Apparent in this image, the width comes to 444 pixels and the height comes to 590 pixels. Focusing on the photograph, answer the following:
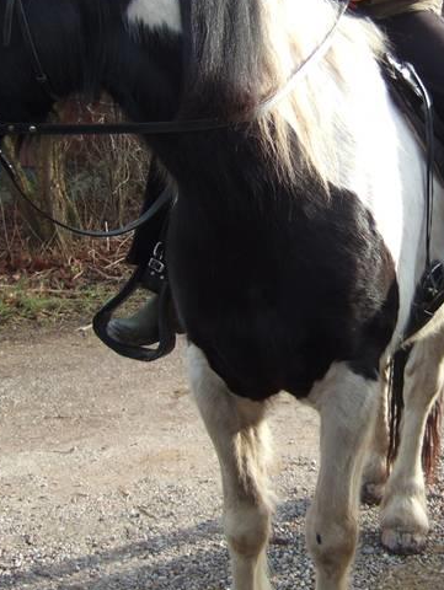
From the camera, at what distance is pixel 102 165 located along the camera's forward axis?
8715 mm

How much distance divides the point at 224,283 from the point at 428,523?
6.20 feet

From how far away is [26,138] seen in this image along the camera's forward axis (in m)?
2.52

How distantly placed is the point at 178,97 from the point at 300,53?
1.34 ft

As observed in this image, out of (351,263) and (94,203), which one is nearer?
(351,263)

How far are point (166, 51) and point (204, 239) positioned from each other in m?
0.52

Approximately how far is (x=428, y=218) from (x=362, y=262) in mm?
601

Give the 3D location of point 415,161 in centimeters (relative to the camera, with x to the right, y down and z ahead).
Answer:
(63, -43, 315)

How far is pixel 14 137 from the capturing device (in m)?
2.52

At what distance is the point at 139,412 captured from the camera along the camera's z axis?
5.29m

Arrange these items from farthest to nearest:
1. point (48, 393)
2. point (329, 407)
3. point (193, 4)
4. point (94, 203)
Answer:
point (94, 203) → point (48, 393) → point (329, 407) → point (193, 4)

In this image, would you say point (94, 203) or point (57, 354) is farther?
point (94, 203)

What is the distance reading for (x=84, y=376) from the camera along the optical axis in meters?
5.88

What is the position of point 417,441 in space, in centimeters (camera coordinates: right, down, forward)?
(82, 62, 418)

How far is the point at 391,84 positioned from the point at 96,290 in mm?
4646

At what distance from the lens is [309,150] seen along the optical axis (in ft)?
8.66

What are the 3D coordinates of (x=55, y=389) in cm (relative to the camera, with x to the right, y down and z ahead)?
(-93, 52, 567)

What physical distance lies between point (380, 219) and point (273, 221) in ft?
1.28

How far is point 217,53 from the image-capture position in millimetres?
2374

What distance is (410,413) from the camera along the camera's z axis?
4234 millimetres

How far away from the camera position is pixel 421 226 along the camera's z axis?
3.19m

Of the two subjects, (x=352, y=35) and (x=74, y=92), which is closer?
(x=74, y=92)

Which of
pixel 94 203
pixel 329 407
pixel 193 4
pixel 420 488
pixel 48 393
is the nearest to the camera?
pixel 193 4
